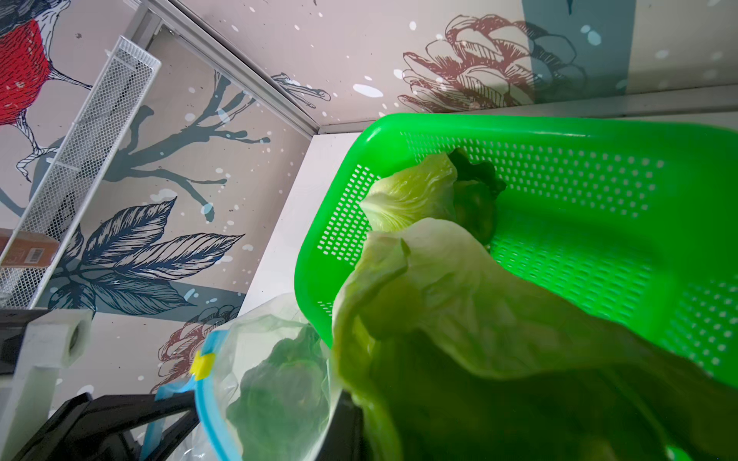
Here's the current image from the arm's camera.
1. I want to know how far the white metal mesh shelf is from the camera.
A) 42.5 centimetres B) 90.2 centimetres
A
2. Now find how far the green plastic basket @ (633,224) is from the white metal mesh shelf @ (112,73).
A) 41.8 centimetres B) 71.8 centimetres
B
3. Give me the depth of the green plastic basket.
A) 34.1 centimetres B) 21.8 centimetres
B
